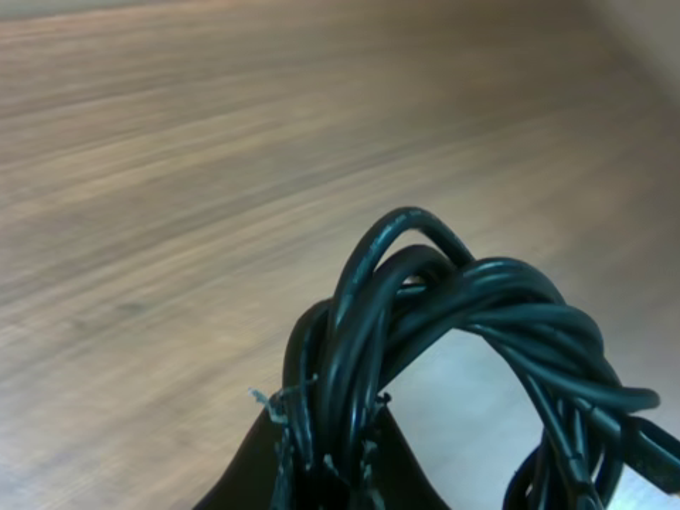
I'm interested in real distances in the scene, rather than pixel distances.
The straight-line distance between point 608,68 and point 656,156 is 14.9 cm.
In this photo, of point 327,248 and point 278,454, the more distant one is point 327,248.
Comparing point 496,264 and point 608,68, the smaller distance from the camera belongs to point 496,264.
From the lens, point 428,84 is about 49.8 cm away.
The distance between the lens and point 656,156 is 58.7 cm.
